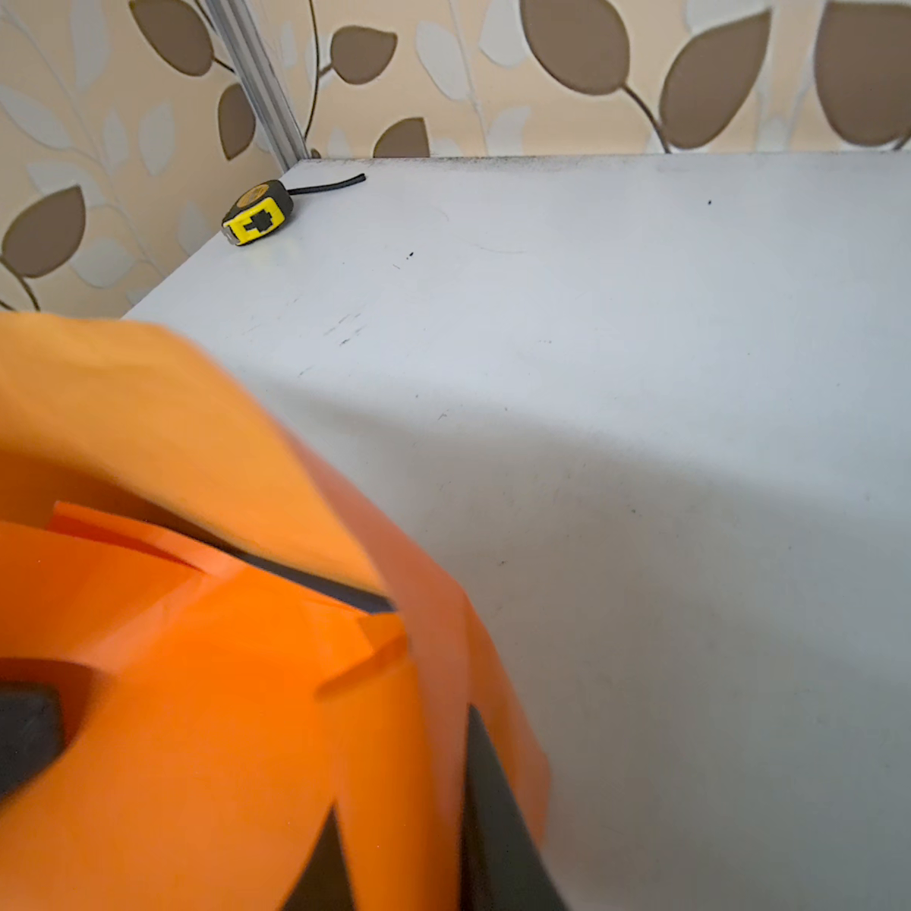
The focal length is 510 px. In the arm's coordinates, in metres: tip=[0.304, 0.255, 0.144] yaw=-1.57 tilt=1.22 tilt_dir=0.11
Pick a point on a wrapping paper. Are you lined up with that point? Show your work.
Wrapping paper: at (164, 711)
Going straight down, the gripper lands at: (420, 737)
Offset right in the image ≈ -0.075 m
Offset up in the image ≈ 0.014 m
Image right, in the arm's axes = (cos(yaw), sin(yaw)) = (cos(-1.57), sin(-1.57)) = (0.001, -1.000)
Image up, in the arm's axes = (-sin(yaw), cos(yaw)) = (1.000, 0.001)
Move = offset right × image right + offset up × image up = -0.075 × (0.001, -1.000) + 0.014 × (1.000, 0.001) = (0.014, 0.075) m
Goal = tip + move = (0.304, 0.255) + (0.014, 0.075) = (0.318, 0.330) m
Distance to move = √(0.014² + 0.075²) = 0.076 m
Lined up (within 0.02 m)? 0.076 ≥ 0.02, so no
